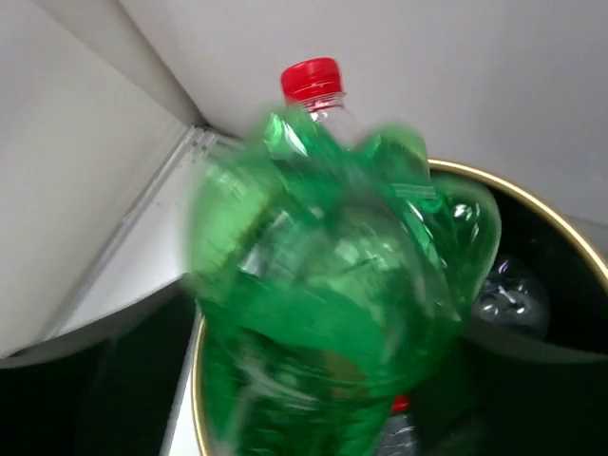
Operator: Is the point at x=477, y=397 further away from the camera than the point at x=185, y=288? (Y/N)
Robot: N
Operator: The point at x=12, y=315: less than 43 in from camera? (Y/N)
Robot: Y
Operator: I'd like the distance from the camera to the point at x=77, y=172. Reply in plain English.
Robot: The distance between the lens and the point at x=77, y=172 is 24.3 in.
